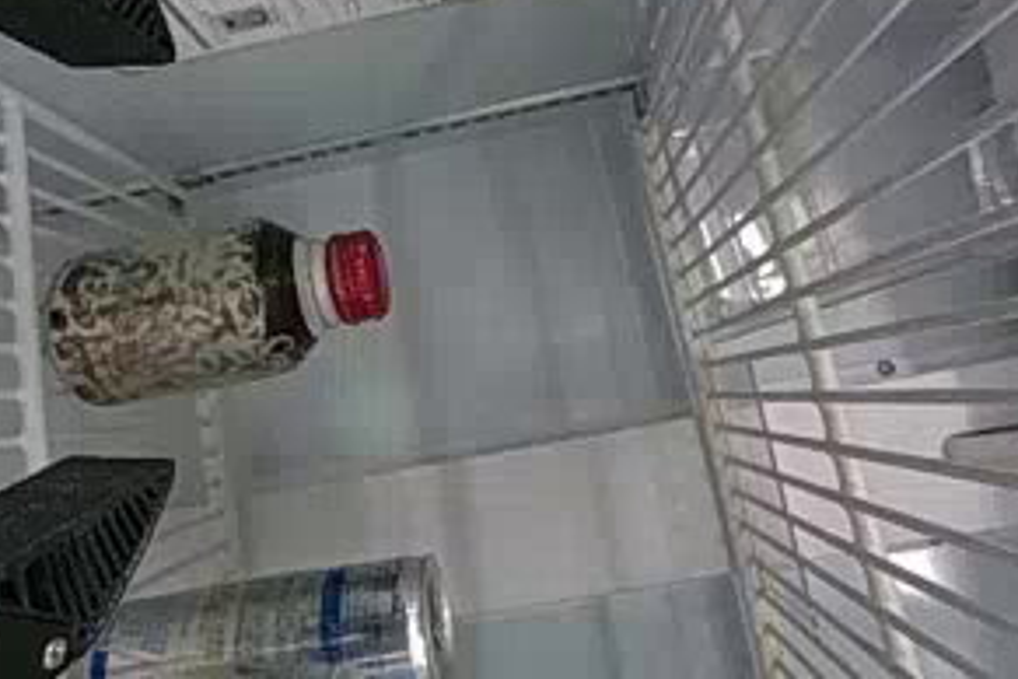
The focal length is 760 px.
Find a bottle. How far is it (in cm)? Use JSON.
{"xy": [194, 313], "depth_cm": 28.3}
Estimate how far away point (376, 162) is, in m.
0.470
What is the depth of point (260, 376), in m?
0.302
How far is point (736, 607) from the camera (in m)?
0.408
